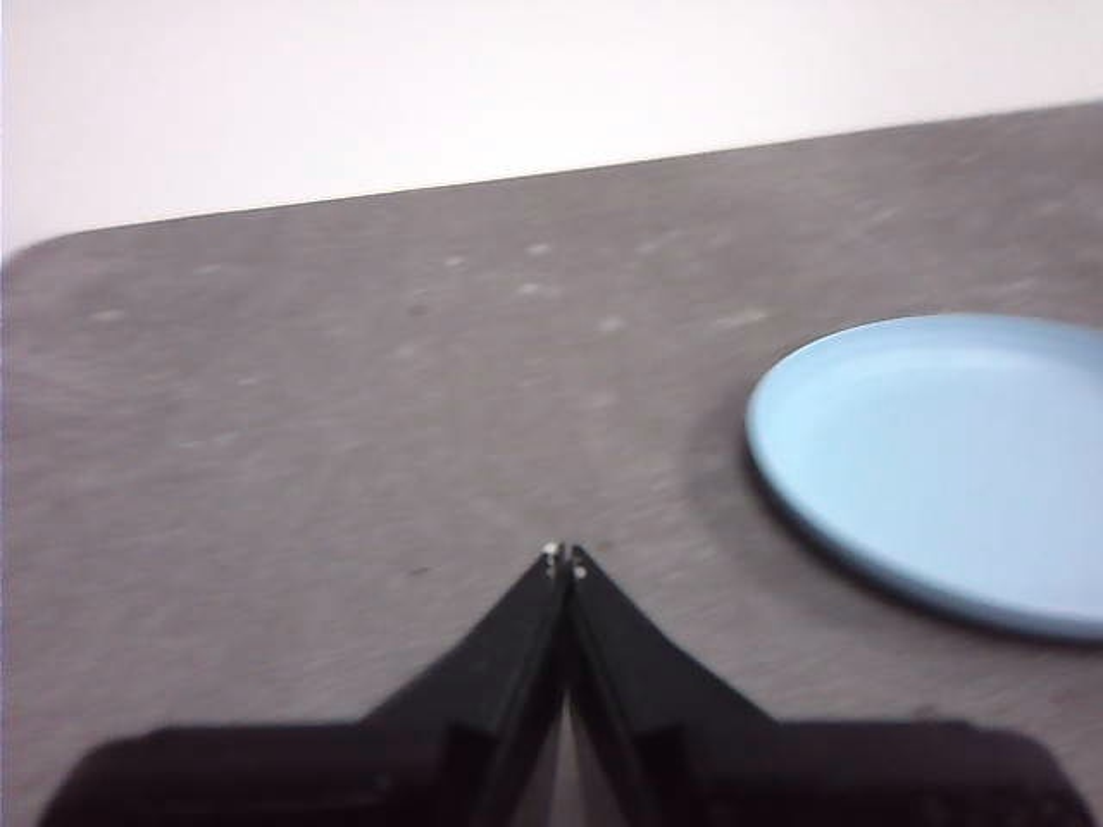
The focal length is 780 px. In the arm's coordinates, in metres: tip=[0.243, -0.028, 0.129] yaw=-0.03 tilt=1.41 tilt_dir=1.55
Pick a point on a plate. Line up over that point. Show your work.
Plate: at (941, 464)
Going straight down, the gripper lands: below the picture
Gap right in the picture ~ 0.153 m
Gap up in the picture ~ 0.185 m
Picture right, in the arm's axes = (cos(yaw), sin(yaw)) = (cos(-0.03), sin(-0.03)) = (1.000, -0.030)
Picture up, in the arm's axes = (-sin(yaw), cos(yaw)) = (0.030, 1.000)
Move = gap right * picture right + gap up * picture up = 0.153 * (1.000, -0.030) + 0.185 * (0.030, 1.000) = (0.159, 0.180) m
Target = tip + move = (0.243, -0.028) + (0.159, 0.180) = (0.402, 0.152) m
Length of the move = sqrt(0.159**2 + 0.180**2) = 0.240 m
Lined up before moving (within 0.02 m)? 0.240 >= 0.02, so no
